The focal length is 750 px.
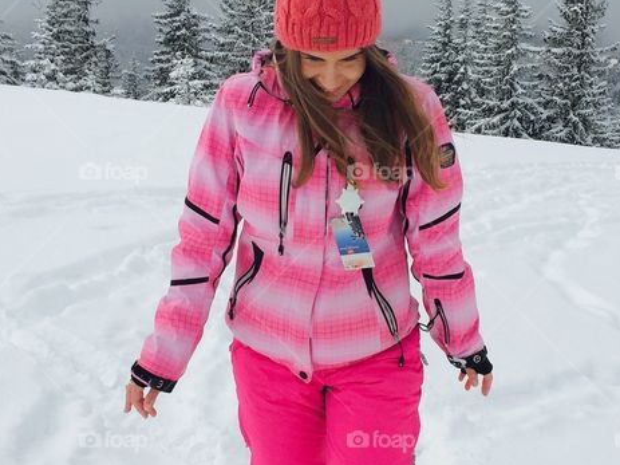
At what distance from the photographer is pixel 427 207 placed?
2.08 m

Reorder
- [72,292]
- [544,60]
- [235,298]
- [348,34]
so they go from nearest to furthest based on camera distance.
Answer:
[348,34]
[235,298]
[72,292]
[544,60]

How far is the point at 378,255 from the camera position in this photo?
210 centimetres

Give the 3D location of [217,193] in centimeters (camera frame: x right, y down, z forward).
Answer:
(-26, -11, 212)

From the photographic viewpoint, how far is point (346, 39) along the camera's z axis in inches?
74.2

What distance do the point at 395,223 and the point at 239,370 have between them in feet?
2.15

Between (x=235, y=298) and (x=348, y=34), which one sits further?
(x=235, y=298)

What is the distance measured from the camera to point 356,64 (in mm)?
1966

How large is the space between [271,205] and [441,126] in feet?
1.70

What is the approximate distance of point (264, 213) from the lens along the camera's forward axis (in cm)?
206

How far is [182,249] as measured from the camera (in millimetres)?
2193

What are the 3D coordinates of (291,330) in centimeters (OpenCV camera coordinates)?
(-5, 27, 211)

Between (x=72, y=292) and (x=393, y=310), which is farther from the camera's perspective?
(x=72, y=292)

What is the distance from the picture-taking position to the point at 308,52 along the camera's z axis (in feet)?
6.26

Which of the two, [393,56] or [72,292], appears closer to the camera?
[393,56]

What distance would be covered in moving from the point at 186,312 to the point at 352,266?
0.54 m

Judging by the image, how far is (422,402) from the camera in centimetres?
382

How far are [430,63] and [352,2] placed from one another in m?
31.1

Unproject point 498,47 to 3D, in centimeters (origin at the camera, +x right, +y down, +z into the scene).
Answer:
(774, -756, 3072)

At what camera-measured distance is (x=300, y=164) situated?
199 centimetres

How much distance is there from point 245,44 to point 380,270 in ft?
105

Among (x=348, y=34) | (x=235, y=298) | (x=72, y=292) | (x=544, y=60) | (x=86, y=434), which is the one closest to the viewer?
(x=348, y=34)

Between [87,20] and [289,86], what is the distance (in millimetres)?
35650
